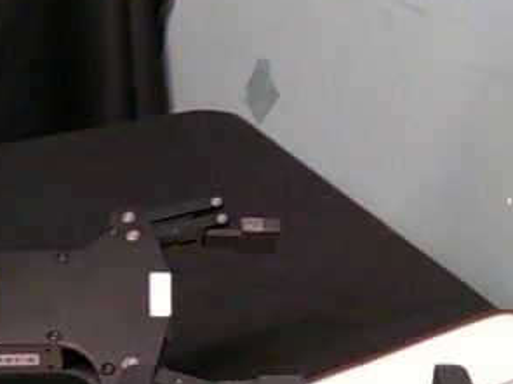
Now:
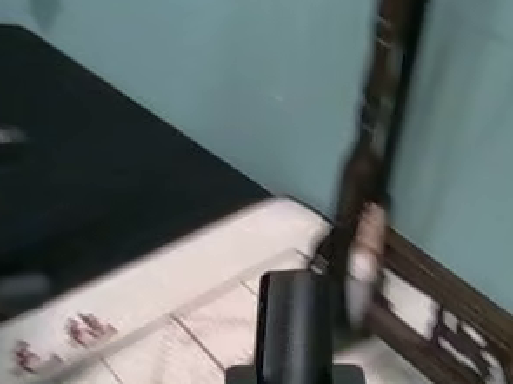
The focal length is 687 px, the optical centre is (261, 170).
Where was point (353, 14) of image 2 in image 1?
out of view
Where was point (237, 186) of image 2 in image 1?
[459, 295]
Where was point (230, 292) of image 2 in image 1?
out of view
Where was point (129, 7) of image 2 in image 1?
[351, 103]
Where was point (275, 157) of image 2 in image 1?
[503, 267]
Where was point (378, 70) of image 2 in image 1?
out of view
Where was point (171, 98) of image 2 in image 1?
[387, 195]
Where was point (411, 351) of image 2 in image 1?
out of view
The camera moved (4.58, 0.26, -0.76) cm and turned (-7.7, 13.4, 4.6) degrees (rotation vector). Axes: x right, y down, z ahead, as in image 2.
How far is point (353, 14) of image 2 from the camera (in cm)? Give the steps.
Same point in image 1: out of view, so can't triangulate
Depth by eye ≈ 42.5 cm
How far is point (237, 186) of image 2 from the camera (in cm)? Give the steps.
Same point in image 1: (459, 295)
Lens distortion: small
Corrected for the turn = (459, 295) rotated by (7.7, -13.4, -4.6) degrees = (297, 189)
Shift in x = 297 − 237 = 60 px
Pixels from centre = 297 − 261 = 36 px
Depth = (focal length × move right − pixels from centre × move ahead) / shift = (687 × 4.58 − 36 × (-0.76)) / 60 = (3146.46 − (-27.36)) / 60 = 3173.82 / 60 = 52.9 cm
